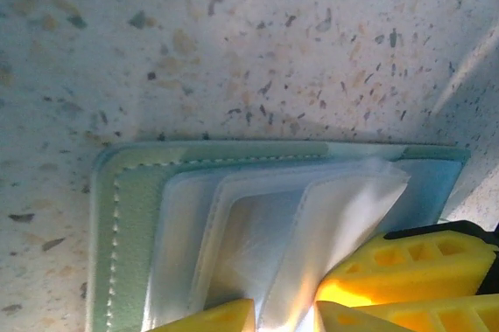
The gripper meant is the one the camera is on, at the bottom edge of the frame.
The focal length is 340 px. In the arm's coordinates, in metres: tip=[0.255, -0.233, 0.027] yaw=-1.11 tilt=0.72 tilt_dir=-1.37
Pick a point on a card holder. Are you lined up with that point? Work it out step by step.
Card holder: pixel (127, 238)
Where the gripper would land if it went straight down: (265, 297)
Error right in the image ≈ -0.028 m
Error up in the image ≈ 0.036 m
Image right, in the arm's axes = (cos(yaw), sin(yaw)) = (cos(-1.11), sin(-1.11)) = (0.445, -0.896)
Image up, in the arm's axes = (-sin(yaw), cos(yaw)) = (0.896, 0.445)
Move = error right × image right + error up × image up = -0.028 × (0.445, -0.896) + 0.036 × (0.896, 0.445) = (0.020, 0.041) m
Target = tip + move = (0.255, -0.233) + (0.020, 0.041) = (0.275, -0.192) m
Length of the move = √(0.020² + 0.041²) = 0.046 m
Lined up (within 0.02 m)? 0.046 ≥ 0.02, so no
